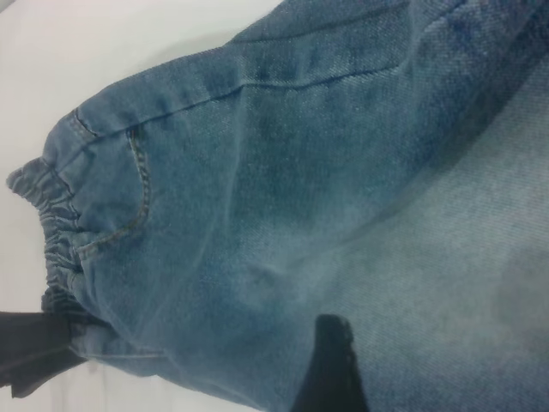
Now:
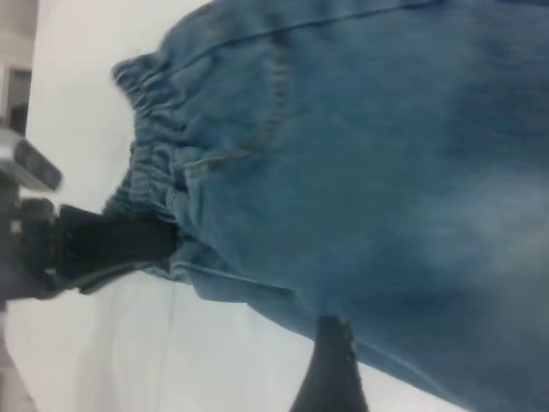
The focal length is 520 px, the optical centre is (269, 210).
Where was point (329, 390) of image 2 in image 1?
on the gripper
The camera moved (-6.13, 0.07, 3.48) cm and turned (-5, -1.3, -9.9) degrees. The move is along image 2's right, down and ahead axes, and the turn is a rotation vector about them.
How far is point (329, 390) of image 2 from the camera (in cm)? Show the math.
Match in image 1: it moves with the camera, so can't triangulate
Depth by eye ≈ 8.9 cm
